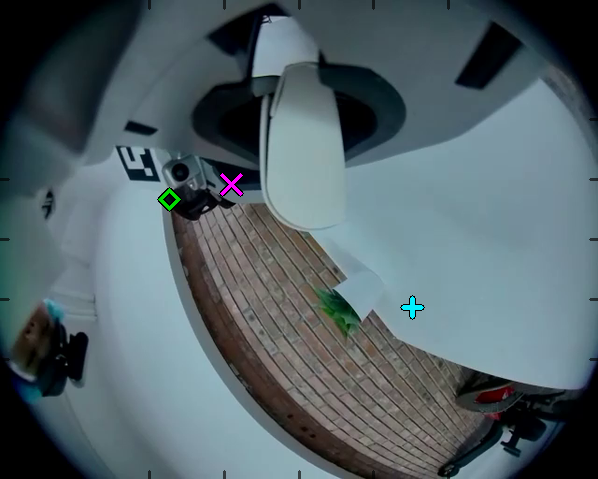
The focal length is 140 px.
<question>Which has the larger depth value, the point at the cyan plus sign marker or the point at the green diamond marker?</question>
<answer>point at the green diamond marker</answer>
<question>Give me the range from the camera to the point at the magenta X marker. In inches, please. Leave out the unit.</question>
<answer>5.3</answer>
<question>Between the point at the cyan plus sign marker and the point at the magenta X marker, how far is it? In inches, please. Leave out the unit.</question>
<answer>15.7</answer>
